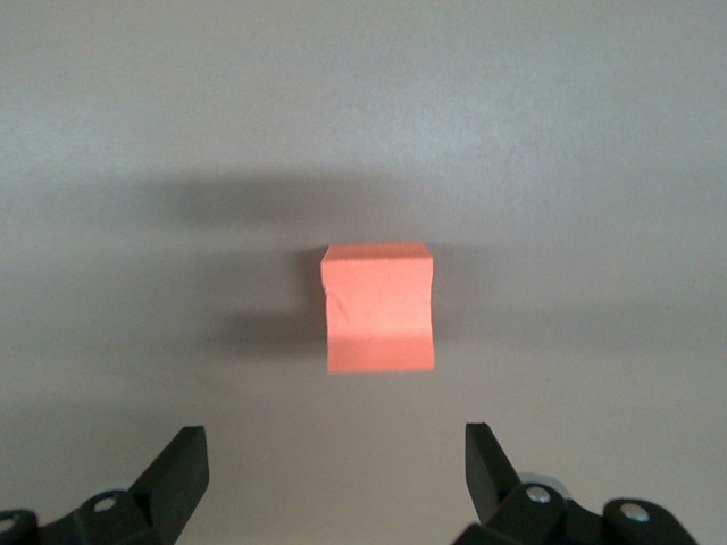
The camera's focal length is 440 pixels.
> How far is the surface at x=168, y=127 from me, looking through this camera?
Roughly 271 mm.
> Depth of the orange block from the viewer? If it isn't there, say "None".
Roughly 238 mm.
> depth of the surface at x=86, y=128
Roughly 271 mm.
